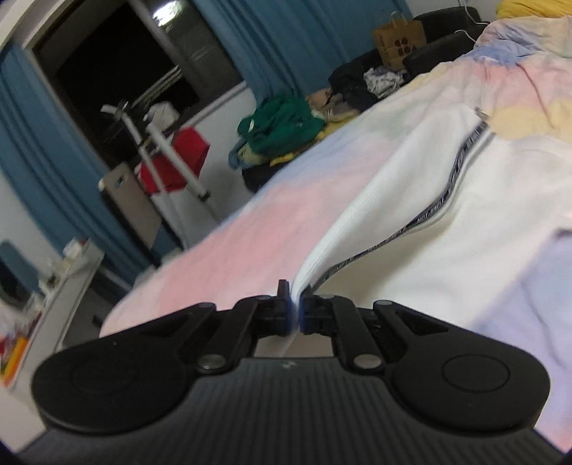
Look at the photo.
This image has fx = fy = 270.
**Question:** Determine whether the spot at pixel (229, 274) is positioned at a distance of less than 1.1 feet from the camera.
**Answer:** No

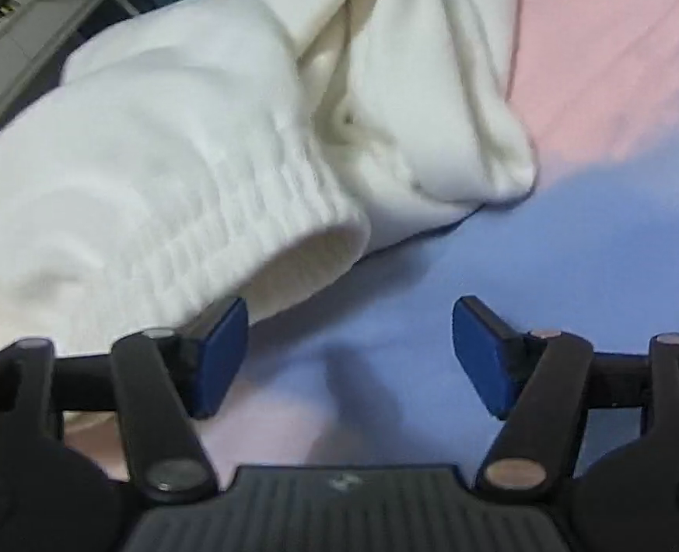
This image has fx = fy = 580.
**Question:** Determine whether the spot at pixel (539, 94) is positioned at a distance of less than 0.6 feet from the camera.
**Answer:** No

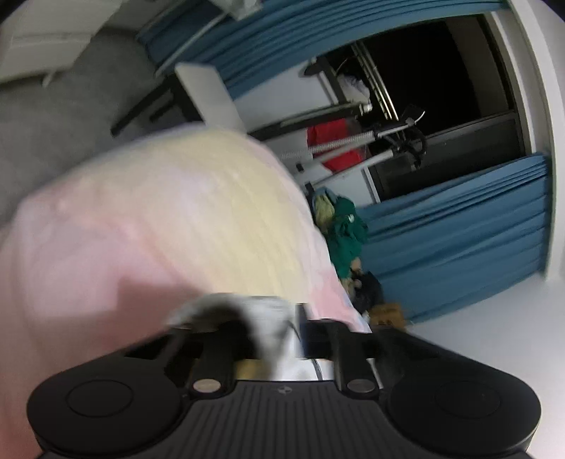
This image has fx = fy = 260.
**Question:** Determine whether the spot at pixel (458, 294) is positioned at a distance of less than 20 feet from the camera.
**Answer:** Yes

